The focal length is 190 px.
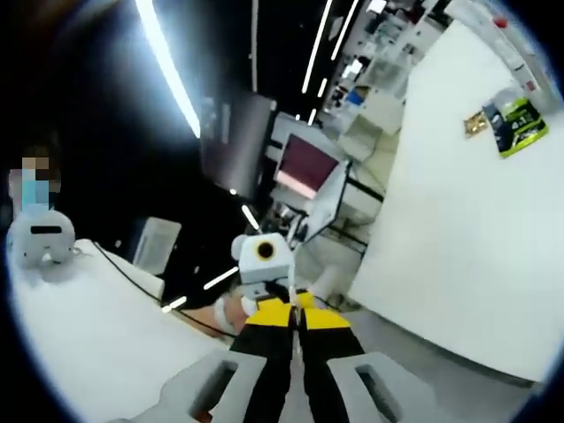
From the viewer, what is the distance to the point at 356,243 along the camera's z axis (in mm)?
1675

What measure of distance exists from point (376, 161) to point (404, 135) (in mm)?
2717

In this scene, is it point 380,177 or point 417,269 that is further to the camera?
point 380,177

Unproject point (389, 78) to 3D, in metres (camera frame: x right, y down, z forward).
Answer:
(1.034, -1.362, 1.296)

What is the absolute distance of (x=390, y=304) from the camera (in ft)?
0.876

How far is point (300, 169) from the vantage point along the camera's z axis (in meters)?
0.790

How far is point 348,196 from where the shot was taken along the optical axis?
6.473ft

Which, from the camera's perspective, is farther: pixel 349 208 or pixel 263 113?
pixel 349 208

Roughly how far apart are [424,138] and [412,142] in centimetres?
7.1

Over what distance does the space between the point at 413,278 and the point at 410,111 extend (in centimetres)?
66.3

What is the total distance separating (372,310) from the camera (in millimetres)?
309

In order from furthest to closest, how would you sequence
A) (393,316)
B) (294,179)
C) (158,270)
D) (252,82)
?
(252,82) > (158,270) > (294,179) > (393,316)

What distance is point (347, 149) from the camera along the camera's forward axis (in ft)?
11.037

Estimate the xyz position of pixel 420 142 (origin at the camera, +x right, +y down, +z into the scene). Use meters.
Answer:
(0.391, -0.205, 0.406)

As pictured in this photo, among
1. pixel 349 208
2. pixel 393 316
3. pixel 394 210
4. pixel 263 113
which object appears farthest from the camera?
pixel 349 208

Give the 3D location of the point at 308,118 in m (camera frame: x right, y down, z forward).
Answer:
(0.714, -2.657, 4.821)

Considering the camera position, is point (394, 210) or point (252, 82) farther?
point (252, 82)

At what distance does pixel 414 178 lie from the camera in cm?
38.3

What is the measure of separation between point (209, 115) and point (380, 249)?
0.765 meters

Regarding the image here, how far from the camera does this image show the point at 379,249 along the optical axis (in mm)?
416

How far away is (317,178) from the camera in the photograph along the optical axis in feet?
2.575

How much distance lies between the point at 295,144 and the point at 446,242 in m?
0.606

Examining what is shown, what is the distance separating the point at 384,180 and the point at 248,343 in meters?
2.664
